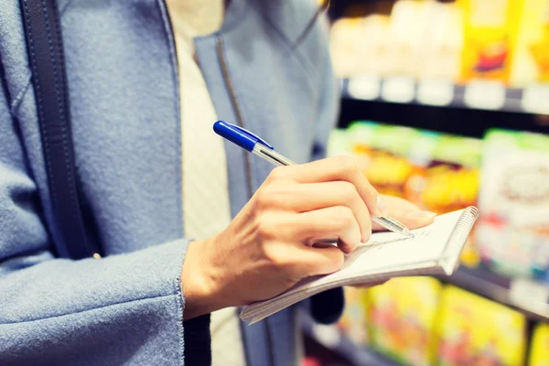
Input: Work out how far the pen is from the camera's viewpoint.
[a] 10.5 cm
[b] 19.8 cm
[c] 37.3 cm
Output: [c]
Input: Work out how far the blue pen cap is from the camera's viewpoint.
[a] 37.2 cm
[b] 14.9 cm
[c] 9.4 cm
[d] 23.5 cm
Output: [a]
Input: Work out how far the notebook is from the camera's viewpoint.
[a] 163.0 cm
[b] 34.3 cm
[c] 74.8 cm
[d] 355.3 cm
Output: [b]
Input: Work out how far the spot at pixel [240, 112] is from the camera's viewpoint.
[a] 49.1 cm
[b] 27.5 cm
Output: [a]
